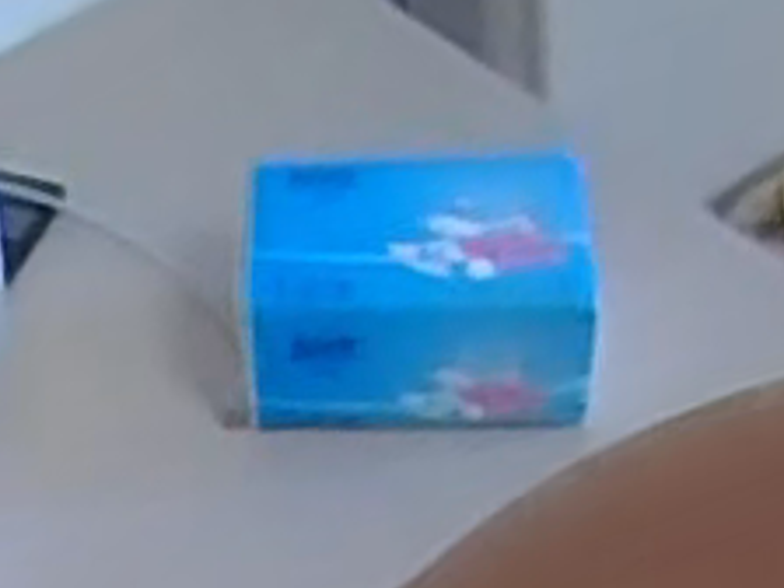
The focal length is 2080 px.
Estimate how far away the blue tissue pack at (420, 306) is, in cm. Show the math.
Opposite edges: (242, 289), (598, 289)
True size ≈ 14.3 cm
Size in the image = 598 − 242 = 356 px
Depth = focal length × true size ÷ size in the image = 2080 × 14.3 ÷ 356 = 83.6 cm
